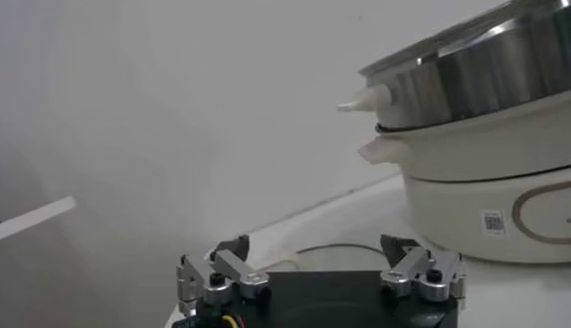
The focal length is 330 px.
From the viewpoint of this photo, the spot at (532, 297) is 25.1 centimeters away.
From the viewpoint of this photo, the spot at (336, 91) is 65.6 centimeters away.
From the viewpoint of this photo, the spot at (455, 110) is 26.7 centimeters away.
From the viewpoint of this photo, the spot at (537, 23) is 22.2 centimeters away.
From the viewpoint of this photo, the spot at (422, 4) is 63.2 centimeters away.
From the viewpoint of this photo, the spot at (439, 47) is 26.1 centimeters away.
